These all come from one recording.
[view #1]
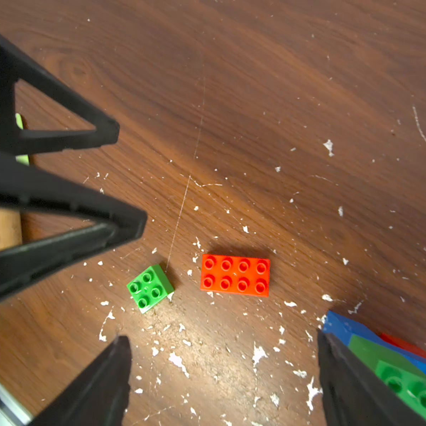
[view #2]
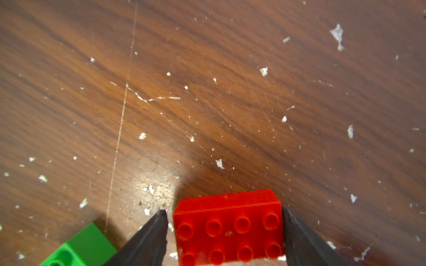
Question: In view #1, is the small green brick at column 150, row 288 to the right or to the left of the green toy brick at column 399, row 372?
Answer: left

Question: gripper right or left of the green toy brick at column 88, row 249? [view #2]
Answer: right

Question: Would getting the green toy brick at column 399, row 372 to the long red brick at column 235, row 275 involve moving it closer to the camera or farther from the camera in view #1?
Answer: farther

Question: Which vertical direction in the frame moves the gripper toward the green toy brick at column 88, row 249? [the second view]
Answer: down

